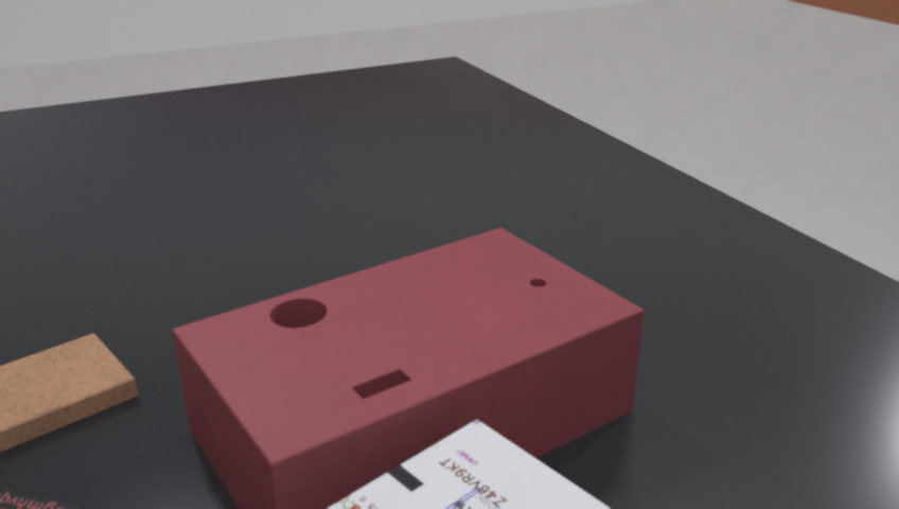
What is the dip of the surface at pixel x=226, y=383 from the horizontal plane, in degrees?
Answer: 0
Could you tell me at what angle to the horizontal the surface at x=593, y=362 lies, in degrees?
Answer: 90
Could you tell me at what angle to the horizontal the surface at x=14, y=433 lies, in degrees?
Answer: 89
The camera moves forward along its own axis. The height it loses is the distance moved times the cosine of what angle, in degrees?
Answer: 63
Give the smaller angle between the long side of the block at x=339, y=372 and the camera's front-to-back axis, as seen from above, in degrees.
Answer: 56
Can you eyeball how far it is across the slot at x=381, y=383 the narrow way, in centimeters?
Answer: 0.8
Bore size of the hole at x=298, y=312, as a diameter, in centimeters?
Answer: 2.2
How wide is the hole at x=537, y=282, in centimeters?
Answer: 0.7
